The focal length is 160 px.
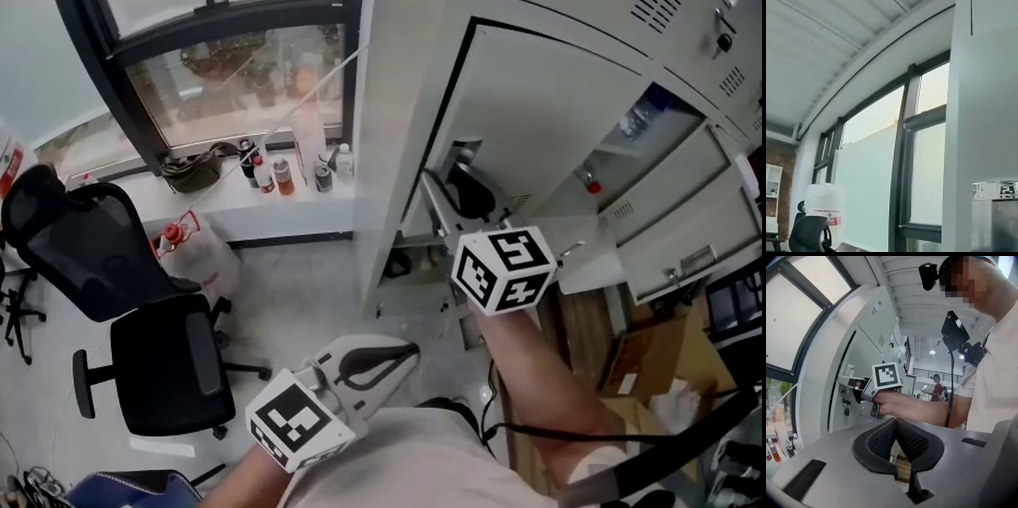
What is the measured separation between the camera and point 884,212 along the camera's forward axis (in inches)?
54.74

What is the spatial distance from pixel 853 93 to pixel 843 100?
0.932ft

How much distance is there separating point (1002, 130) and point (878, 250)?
5.351 ft

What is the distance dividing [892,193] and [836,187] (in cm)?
42.2

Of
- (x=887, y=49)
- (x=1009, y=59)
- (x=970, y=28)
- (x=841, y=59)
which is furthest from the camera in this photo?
(x=841, y=59)

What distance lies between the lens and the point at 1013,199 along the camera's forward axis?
0.082 m

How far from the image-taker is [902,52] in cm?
176.6

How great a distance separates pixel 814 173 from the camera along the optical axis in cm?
342.9

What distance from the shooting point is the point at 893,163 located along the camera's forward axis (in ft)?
4.550

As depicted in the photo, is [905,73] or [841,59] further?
[841,59]

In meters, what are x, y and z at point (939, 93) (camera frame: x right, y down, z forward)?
(0.389, -0.298, 1.466)

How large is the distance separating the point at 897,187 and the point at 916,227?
14.00 inches

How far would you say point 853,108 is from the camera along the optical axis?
2.822 m

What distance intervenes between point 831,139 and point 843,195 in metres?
2.145

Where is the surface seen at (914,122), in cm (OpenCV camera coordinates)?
(18.2, -2.9, 139.7)

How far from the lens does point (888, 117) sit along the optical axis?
6.350 feet

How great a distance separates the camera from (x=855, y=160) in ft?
7.136

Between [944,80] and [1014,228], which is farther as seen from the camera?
[944,80]

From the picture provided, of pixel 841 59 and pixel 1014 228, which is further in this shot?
pixel 841 59

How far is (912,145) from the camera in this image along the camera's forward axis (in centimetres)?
139.0

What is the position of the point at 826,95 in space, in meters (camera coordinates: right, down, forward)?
(-1.000, -0.482, 2.769)

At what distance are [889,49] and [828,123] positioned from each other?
6.976ft

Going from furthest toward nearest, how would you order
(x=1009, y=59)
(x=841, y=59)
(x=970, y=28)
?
(x=841, y=59) > (x=970, y=28) > (x=1009, y=59)
